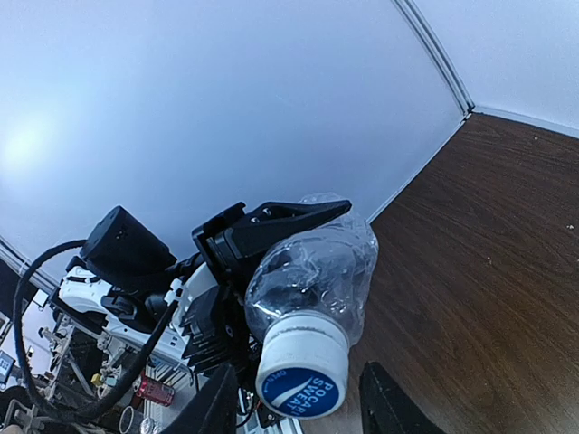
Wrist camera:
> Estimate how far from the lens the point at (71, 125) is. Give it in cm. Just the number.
46.4
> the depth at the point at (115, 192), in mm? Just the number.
541
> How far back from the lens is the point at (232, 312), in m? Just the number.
0.160
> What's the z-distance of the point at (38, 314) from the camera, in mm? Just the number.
2716
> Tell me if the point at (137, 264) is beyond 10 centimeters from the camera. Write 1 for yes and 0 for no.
1
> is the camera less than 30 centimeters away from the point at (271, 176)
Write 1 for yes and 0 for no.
0
